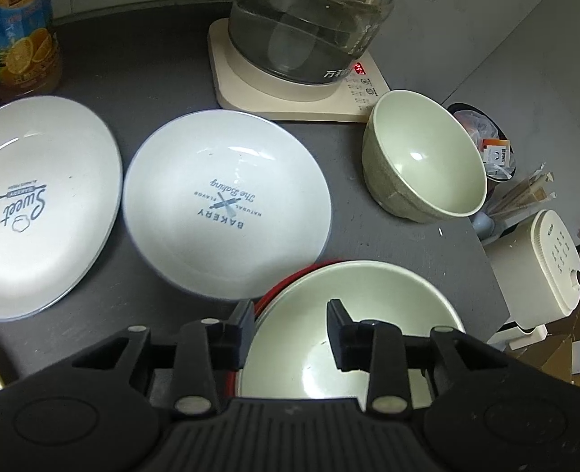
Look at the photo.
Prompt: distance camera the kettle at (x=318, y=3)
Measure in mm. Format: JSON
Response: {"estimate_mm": 215}

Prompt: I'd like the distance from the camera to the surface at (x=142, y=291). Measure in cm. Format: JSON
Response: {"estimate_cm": 23.9}

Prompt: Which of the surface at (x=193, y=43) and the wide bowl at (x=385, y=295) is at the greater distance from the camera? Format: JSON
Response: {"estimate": "surface at (x=193, y=43)"}

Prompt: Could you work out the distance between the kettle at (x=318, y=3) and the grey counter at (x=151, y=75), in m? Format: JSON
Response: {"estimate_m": 0.195}

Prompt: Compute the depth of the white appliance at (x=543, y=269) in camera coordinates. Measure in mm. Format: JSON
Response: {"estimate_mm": 430}

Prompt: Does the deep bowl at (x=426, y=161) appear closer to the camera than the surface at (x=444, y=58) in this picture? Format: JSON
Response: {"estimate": true}

